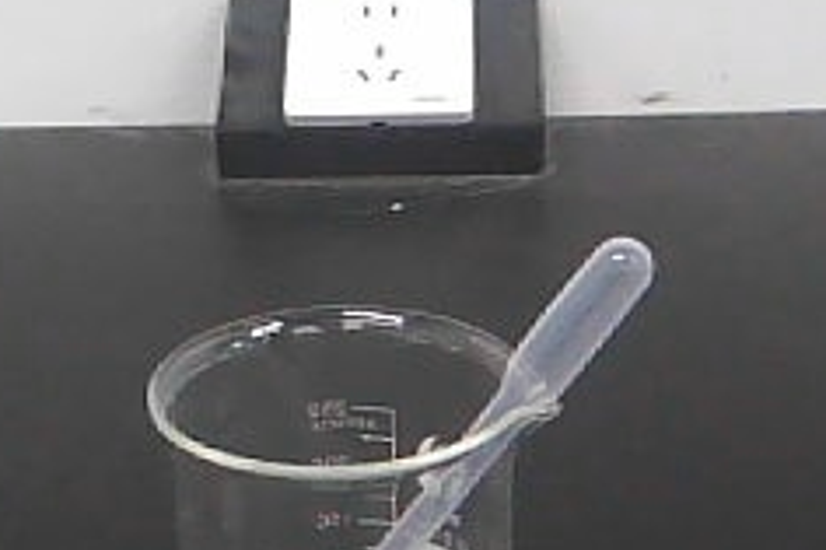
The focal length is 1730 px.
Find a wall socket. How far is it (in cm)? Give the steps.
Pixel: (376, 43)
Endpoints: (288, 49), (474, 49)
Apparent span = 474 - 288 = 186 px
Real span ≈ 8.5 cm
Depth = focal length · real span / apparent span = 1730 · 8.5 / 186 = 79.1 cm
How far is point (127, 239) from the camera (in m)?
0.716
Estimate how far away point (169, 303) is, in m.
0.652
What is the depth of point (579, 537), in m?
0.481
